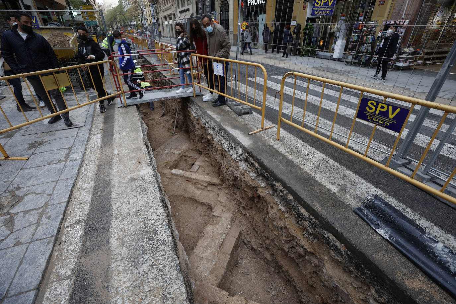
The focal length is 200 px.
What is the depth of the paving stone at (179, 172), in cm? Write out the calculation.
Edges: (171, 170), (184, 174)
True span ~ 28.1 cm
Span in pixels = sqrt((184 - 171)**2 + (174 - 170)**2) = 14 px
Distance = focal length * true span / span in pixels = 200 * 28.1 / 14 = 401.4 cm
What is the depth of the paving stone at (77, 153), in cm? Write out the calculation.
Edges: (68, 159), (85, 145)
True span ~ 41.6 cm
Span in pixels = sqrt((85 - 68)**2 + (159 - 145)**2) = 22 px
Distance = focal length * true span / span in pixels = 200 * 41.6 / 22 = 378.2 cm
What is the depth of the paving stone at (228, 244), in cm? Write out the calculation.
Edges: (231, 236), (225, 253)
True span ~ 25.9 cm
Span in pixels = sqrt((231 - 225)**2 + (253 - 236)**2) = 18 px
Distance = focal length * true span / span in pixels = 200 * 25.9 / 18 = 287.8 cm
